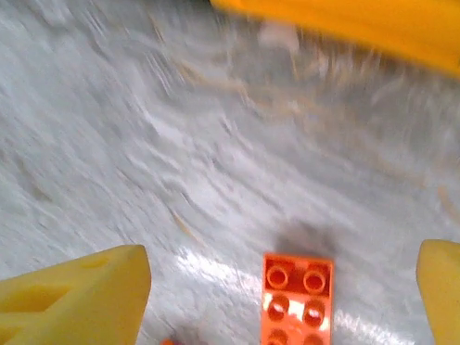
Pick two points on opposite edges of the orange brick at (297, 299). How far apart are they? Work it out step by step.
True size ≈ 3.0 cm
Edge pixels: (262, 298), (331, 301)
Apparent size = sqrt((331 - 262)^2 + (301 - 298)^2) = 69 px
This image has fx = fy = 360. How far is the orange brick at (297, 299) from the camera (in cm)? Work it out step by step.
Depth = focal length * true size / apparent size = 360 * 3.0 / 69 = 15.7 cm
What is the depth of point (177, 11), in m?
0.19
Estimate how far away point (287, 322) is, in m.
0.16
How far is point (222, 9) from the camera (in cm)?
18.6
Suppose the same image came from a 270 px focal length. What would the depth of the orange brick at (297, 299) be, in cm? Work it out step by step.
Depth = focal length * true size / apparent size = 270 * 3.0 / 69 = 11.7 cm
